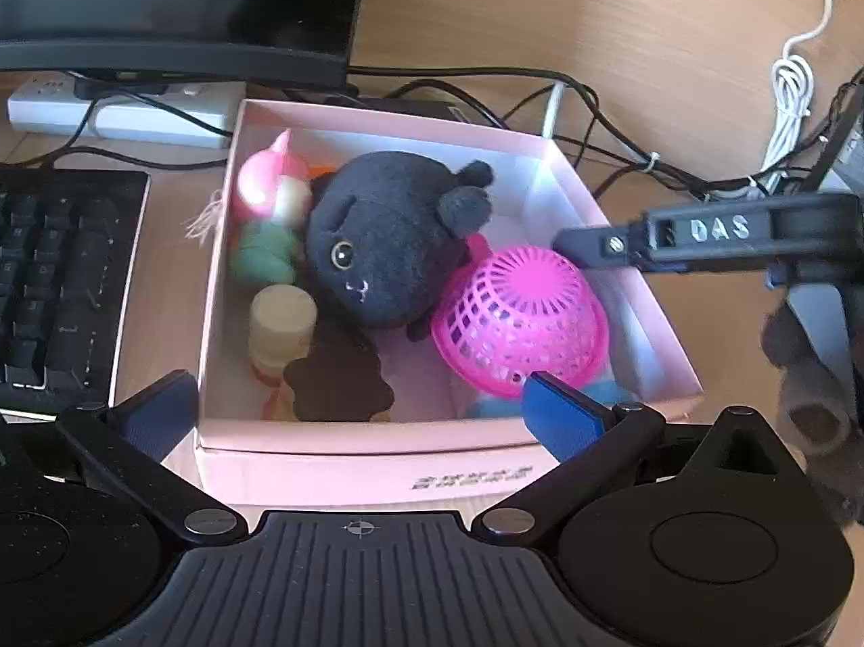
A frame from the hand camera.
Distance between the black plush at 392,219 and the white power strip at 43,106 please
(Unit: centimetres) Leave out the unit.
28.5
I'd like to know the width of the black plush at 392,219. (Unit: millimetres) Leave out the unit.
64
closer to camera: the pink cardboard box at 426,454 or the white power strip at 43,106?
pink cardboard box
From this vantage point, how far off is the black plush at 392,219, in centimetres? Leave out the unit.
18.8
